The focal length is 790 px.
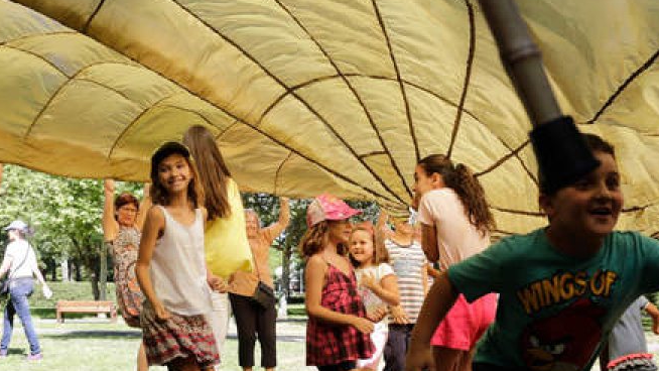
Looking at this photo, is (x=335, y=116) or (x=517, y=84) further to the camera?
(x=335, y=116)

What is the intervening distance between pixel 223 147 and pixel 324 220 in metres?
1.82

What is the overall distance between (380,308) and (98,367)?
23.0ft

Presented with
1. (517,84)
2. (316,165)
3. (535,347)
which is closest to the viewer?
(517,84)

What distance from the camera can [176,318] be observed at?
4665mm

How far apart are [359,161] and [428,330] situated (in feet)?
10.9

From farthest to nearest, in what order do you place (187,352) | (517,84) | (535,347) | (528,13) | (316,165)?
(316,165) → (187,352) → (528,13) → (535,347) → (517,84)

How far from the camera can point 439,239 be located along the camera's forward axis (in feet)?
15.8

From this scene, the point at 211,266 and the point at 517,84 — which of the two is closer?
the point at 517,84

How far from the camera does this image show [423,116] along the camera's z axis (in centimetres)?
510

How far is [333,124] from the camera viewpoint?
570 centimetres

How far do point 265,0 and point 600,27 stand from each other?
203 centimetres

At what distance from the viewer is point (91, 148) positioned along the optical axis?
6.73 meters

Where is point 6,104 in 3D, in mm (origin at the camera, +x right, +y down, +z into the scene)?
(-2467, -618, 6033)

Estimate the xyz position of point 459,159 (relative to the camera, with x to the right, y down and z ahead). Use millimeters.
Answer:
(865, -168, 5307)

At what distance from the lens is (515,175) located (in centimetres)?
504

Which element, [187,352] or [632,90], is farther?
[187,352]

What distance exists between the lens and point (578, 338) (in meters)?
2.82

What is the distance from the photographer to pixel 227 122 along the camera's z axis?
654 cm

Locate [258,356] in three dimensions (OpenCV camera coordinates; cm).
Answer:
(-133, 318, 1463)

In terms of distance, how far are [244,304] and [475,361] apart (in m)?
6.75

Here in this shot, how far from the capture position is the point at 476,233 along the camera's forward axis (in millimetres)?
4801

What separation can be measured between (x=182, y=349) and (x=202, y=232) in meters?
0.75
